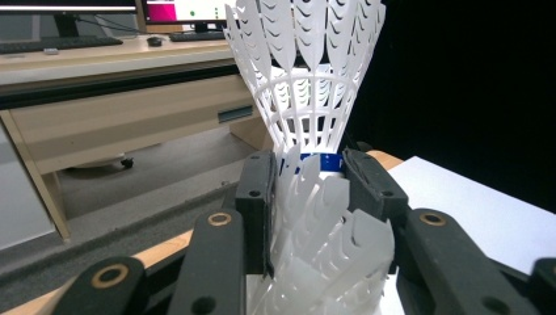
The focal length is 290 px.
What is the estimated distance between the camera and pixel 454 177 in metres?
0.561

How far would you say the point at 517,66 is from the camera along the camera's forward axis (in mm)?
959

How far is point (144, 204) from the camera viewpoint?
4.714 feet

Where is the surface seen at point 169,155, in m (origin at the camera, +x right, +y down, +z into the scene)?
(-0.718, -0.013, 1.876)

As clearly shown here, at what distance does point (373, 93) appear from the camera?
148.9 cm

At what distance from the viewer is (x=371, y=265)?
0.072 metres

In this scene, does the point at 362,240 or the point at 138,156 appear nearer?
the point at 362,240

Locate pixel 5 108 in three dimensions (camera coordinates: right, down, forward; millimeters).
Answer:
(-698, -126, 724)

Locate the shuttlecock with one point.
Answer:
(308,72)

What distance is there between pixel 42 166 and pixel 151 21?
84.9cm

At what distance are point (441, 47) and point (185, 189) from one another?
54.30 inches

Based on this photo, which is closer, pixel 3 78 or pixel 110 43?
pixel 3 78

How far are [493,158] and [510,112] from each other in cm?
18.6

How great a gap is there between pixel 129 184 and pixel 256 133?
822 millimetres

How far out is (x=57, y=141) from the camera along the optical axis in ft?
3.615

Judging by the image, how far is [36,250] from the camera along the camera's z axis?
116.0cm

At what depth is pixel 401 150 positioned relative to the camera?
1443 mm

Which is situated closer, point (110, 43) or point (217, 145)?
point (110, 43)
